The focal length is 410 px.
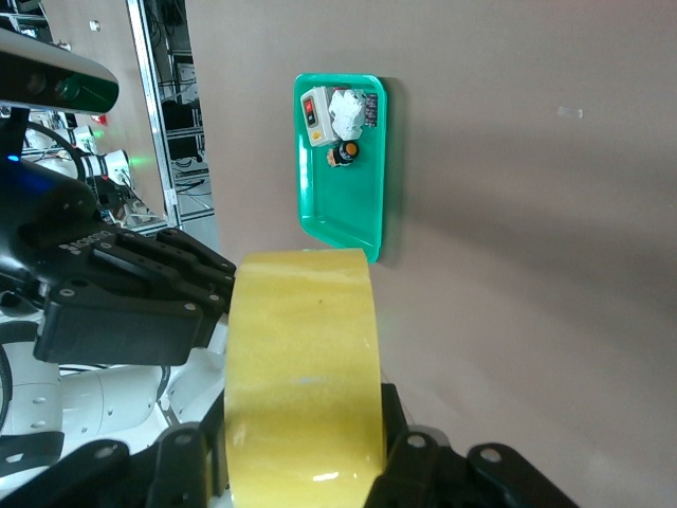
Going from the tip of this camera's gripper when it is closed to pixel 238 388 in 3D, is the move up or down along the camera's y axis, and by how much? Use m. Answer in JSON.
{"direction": "up", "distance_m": 0.019}

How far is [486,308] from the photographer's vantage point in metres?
0.632

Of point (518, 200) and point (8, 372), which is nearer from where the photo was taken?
point (8, 372)

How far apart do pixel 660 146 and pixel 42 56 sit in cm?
50.6

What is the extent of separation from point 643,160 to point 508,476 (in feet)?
1.473

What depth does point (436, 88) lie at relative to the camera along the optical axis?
0.596m

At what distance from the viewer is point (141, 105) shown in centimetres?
186.8

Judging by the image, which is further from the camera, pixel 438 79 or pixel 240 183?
pixel 240 183

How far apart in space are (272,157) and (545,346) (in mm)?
752

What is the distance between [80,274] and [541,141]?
0.505 meters

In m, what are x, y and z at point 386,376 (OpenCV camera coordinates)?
(0.099, 0.264, 0.895)

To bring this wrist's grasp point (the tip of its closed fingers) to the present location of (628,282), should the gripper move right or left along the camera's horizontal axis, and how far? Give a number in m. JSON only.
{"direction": "right", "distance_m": 0.339}

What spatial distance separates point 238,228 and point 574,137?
3.458 ft

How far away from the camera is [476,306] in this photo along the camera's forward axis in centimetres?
64.6

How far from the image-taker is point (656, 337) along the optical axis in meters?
0.455

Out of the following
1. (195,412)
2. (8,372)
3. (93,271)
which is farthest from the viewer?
(195,412)

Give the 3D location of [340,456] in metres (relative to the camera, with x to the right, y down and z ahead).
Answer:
(0.000, 0.061, 0.123)

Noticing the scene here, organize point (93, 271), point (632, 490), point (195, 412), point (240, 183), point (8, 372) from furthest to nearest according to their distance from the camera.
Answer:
point (240, 183) > point (195, 412) > point (632, 490) > point (8, 372) > point (93, 271)

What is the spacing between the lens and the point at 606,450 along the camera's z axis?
1.764 ft

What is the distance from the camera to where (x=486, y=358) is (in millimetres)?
658

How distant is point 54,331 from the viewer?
0.480ft

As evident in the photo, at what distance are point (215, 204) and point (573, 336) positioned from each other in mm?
1206

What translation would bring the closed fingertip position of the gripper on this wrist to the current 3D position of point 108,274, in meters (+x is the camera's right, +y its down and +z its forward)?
(-0.090, -0.051, 0.013)

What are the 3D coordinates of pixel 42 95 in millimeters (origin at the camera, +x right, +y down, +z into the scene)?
(-136, -73, 184)

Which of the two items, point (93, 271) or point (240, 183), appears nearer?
point (93, 271)

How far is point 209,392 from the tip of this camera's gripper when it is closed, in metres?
0.682

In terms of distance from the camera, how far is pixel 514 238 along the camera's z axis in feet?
1.845
